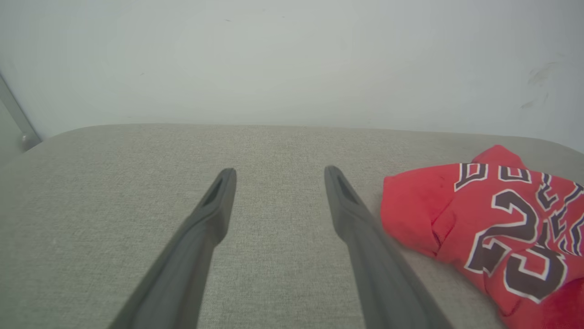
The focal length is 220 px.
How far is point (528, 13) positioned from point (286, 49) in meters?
0.588

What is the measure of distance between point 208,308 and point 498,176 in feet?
0.882

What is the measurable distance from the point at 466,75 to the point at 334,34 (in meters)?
0.373

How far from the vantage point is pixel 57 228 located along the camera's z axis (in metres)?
0.208

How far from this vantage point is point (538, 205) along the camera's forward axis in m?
0.171

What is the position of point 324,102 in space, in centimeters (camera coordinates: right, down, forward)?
(8.7, -14.2, 57.6)

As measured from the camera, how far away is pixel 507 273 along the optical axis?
0.159 m

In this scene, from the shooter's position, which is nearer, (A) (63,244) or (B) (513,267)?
(B) (513,267)

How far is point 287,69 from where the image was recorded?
1.727 feet

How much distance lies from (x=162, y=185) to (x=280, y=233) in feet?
0.510

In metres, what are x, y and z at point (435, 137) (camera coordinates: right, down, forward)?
(0.275, -0.037, 0.419)

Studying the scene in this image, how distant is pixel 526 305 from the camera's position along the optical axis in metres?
0.148

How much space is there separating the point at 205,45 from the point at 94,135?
0.280m

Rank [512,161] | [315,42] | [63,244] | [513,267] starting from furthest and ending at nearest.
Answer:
[315,42]
[512,161]
[63,244]
[513,267]

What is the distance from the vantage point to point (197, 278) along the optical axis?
0.207ft

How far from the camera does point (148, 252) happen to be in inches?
7.71

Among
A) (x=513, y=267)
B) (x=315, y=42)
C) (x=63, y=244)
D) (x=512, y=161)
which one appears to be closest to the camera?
(x=513, y=267)

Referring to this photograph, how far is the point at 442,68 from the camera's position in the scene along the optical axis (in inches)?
21.71

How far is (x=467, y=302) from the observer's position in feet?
0.580

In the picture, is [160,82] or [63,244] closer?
[63,244]

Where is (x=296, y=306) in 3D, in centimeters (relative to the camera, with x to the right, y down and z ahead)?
(0.4, 11.3, 16.9)

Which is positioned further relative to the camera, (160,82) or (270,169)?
(160,82)

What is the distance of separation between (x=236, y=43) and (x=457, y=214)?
0.499 m
